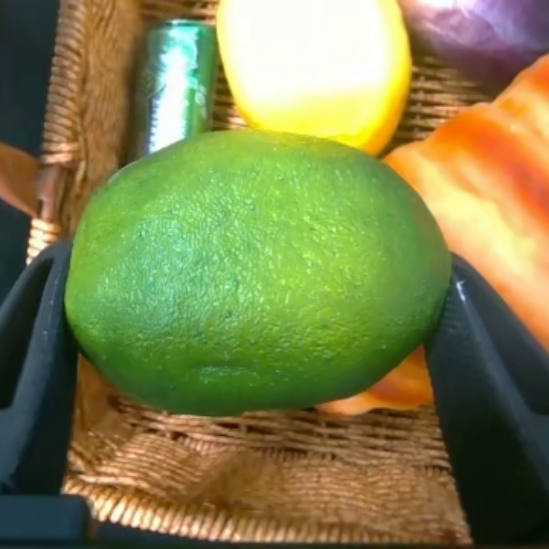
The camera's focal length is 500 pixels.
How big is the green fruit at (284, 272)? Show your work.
True size ≈ 7.6 cm
Edges: (70, 272), (449, 272)
Size in pixels = 449 - 70 = 379 px
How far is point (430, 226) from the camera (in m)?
0.101
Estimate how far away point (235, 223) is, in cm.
8.8
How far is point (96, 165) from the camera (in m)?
0.166
